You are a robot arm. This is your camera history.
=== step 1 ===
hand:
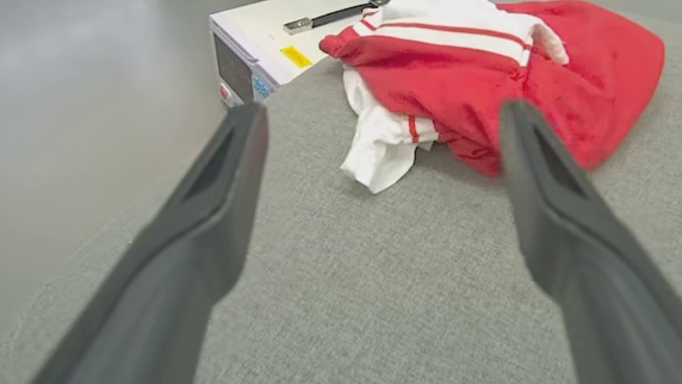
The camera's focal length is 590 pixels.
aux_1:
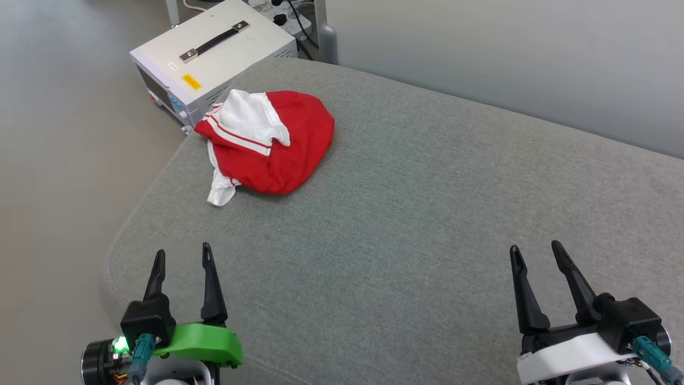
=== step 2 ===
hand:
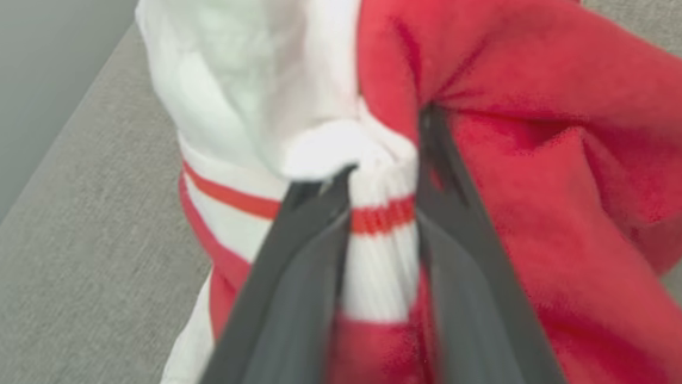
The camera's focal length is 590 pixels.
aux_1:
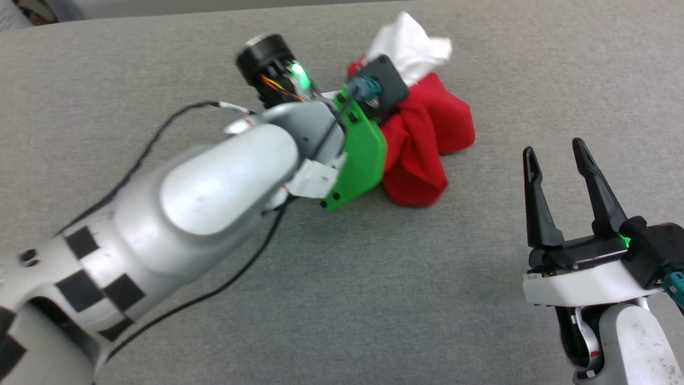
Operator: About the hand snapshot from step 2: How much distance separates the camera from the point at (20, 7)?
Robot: Close to 41.1 cm.
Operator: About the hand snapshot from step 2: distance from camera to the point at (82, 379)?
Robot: About 24.5 cm from the camera.
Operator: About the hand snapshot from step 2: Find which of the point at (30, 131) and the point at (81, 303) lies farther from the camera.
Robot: The point at (30, 131) is deeper.
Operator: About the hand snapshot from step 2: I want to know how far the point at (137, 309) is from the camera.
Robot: That's 24.4 cm.
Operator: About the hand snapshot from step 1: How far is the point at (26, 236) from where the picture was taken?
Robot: The camera is 77.6 cm from the point at (26, 236).
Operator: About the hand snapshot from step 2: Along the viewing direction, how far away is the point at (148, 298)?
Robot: Somewhere near 24.3 cm.
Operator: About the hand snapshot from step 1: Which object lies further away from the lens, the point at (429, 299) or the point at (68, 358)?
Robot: Looks like the point at (429, 299).
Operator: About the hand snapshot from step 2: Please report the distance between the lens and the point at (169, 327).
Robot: About 23.7 cm.
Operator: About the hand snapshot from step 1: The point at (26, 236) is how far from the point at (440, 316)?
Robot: ~69.1 cm
